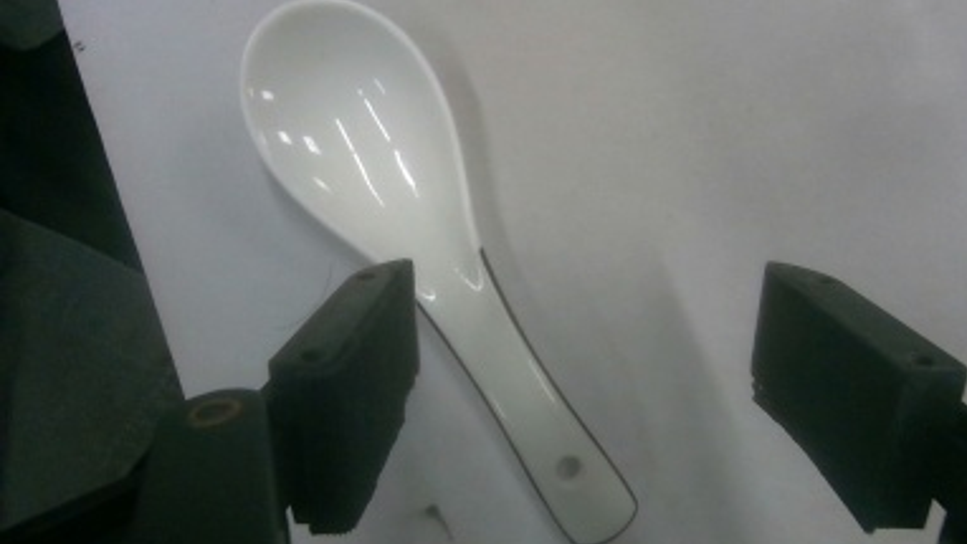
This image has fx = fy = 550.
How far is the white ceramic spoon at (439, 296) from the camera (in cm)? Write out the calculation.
Real size ~ 11.5 cm
Edge pixels: (293, 3), (535, 488)
Size in pixels = sqrt((535 - 293)**2 + (488 - 3)**2) = 542 px
Distance = focal length * real size / size in pixels = 550 * 11.5 / 542 = 11.7 cm
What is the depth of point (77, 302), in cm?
18.3
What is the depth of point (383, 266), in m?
0.093
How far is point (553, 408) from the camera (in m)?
0.116
